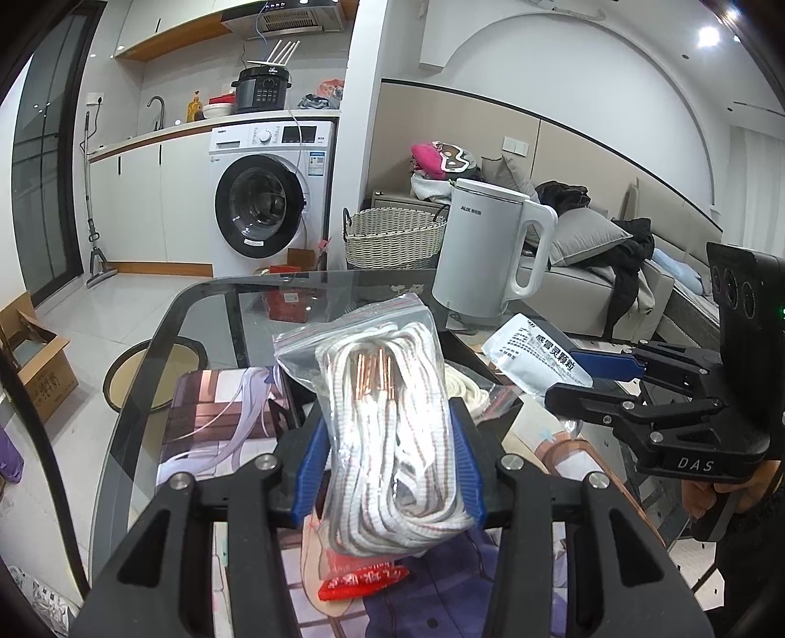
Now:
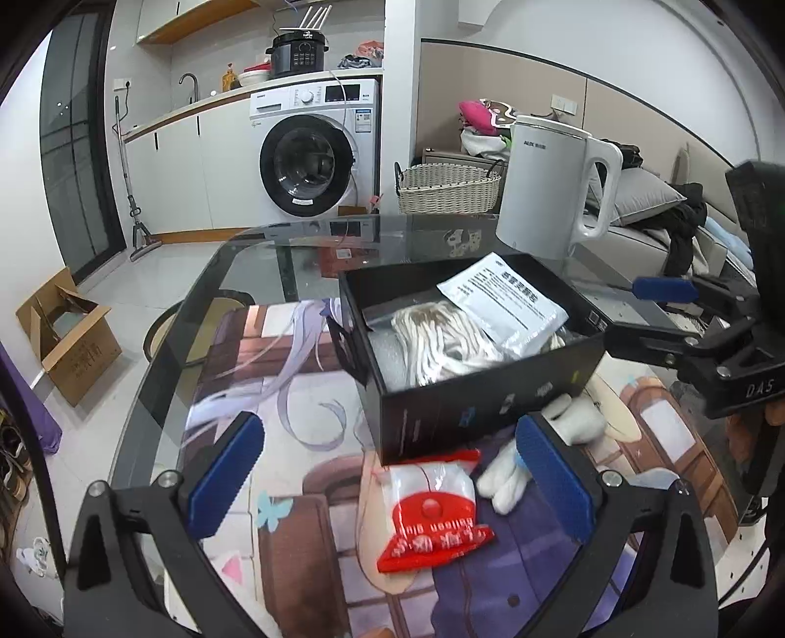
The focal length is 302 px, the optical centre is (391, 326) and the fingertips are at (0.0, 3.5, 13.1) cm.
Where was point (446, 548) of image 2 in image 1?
[369, 583]
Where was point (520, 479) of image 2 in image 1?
[431, 529]
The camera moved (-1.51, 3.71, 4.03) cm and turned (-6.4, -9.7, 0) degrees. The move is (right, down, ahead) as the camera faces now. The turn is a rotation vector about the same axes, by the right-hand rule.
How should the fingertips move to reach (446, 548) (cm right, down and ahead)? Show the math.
Same point in image 1: (369, 583)
Lens distortion: too large to triangulate
Depth by eye ~ 11.5 cm
Right of the camera ~ 2.7 cm
Down from the camera ~ 10.7 cm
From the fingertips = (right, down, depth) - fingertips = (2.7, 10.7, 11.5) - (0.0, 3.5, 13.1) = (2.7, 7.2, -1.6) cm
Would closing now pinch that exact spot? no
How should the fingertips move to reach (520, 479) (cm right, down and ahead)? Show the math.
Same point in image 1: (431, 529)
Lens distortion: too large to triangulate
Depth by eye ~ 15.0 cm
Right of the camera ~ 7.6 cm
Down from the camera ~ 9.0 cm
From the fingertips = (right, down, depth) - fingertips = (7.6, 9.0, 15.0) - (0.0, 3.5, 13.1) = (7.6, 5.5, 1.9) cm
Would closing now pinch that exact spot? no
